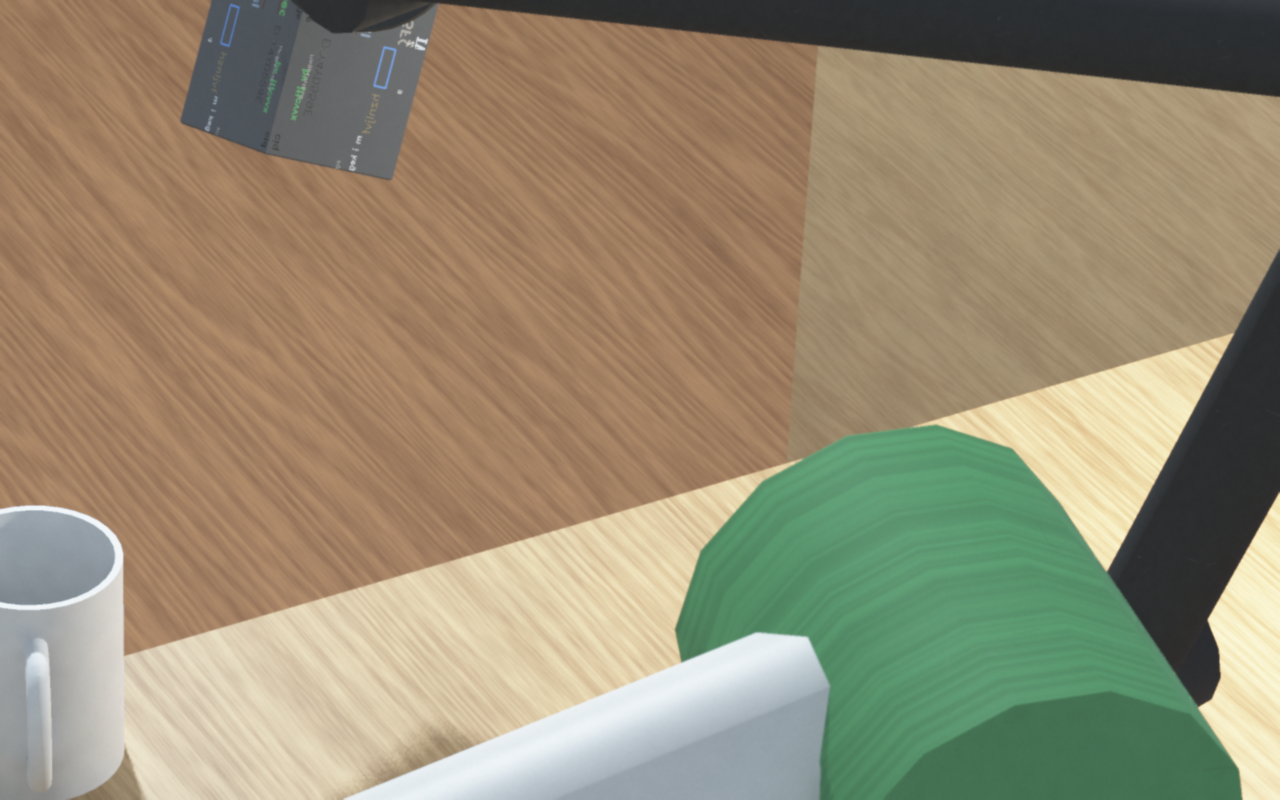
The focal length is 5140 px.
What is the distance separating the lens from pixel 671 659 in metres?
2.280

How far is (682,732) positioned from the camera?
4.041ft

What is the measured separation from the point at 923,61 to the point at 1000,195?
4.59 inches

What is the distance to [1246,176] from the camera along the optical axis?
10.678 feet

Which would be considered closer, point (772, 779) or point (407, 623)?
point (772, 779)

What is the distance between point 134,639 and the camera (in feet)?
12.656

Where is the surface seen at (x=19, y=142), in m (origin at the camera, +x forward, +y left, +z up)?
(4.463, 0.539, 0.224)

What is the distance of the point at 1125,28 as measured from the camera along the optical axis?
1769 mm

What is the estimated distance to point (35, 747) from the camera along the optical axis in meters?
2.110

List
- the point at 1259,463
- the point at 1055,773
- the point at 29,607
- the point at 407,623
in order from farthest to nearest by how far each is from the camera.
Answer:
the point at 407,623
the point at 29,607
the point at 1259,463
the point at 1055,773

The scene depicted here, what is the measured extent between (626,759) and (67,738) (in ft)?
3.158

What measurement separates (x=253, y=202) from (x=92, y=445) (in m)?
0.397

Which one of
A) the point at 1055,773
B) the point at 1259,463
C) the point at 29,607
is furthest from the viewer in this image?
the point at 29,607

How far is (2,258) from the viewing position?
14.114 feet

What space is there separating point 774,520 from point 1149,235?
2111mm

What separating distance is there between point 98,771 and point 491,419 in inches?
77.23

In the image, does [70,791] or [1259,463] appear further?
[70,791]

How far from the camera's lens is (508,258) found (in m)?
4.341

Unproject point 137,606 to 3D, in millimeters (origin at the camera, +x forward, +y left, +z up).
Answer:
(3893, 381, -157)

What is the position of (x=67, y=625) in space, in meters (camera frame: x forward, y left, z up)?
(2.126, 0.237, -0.093)

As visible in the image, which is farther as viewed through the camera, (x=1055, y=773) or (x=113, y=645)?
(x=113, y=645)

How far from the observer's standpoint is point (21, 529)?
2181 mm

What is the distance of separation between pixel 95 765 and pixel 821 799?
0.989 metres
